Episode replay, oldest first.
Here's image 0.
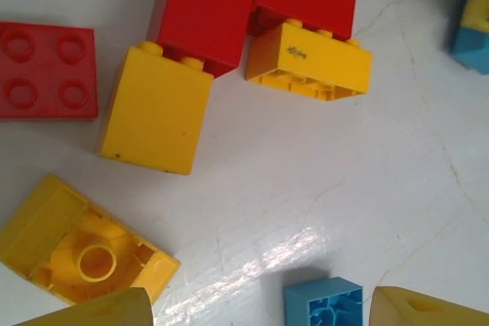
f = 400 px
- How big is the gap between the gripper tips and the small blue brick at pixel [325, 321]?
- 116 millimeters
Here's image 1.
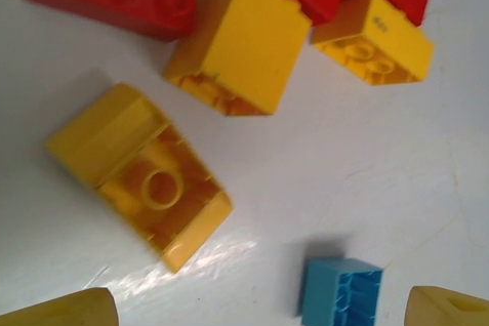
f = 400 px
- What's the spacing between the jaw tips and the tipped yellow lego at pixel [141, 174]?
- 58 millimeters
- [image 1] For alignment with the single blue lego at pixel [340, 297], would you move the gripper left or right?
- Right
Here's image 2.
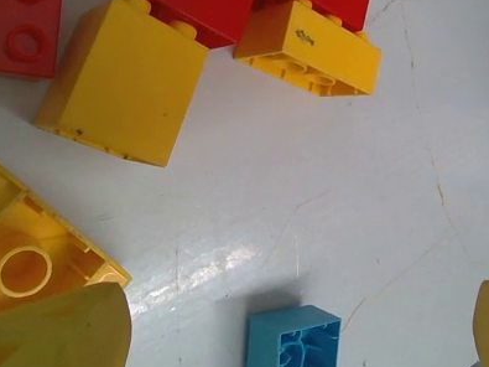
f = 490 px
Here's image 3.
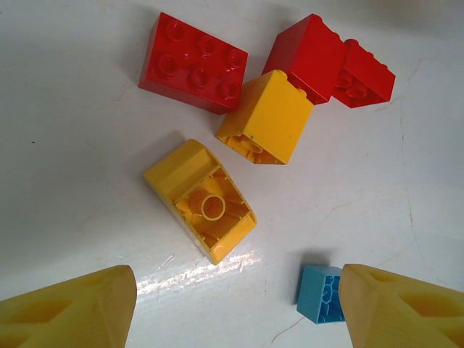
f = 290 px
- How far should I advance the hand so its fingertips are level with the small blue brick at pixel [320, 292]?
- 60 millimeters
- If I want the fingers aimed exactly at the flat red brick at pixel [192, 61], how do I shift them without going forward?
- Left 21 millimeters, up 61 millimeters
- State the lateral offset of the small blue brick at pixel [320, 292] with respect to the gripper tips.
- Right 54 millimeters
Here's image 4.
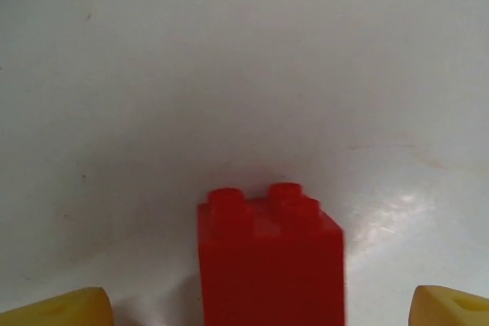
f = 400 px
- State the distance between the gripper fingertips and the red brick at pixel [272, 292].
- 9 millimeters
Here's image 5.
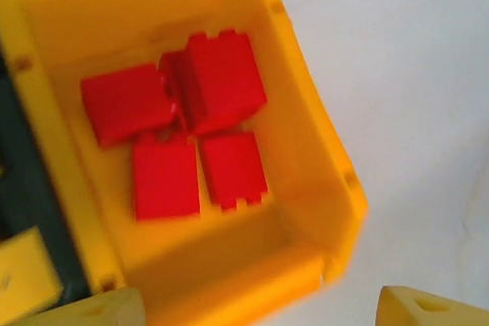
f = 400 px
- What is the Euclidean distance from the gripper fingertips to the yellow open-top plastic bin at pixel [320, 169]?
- 112 millimeters
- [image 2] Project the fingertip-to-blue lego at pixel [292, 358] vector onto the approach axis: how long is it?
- 68 millimeters
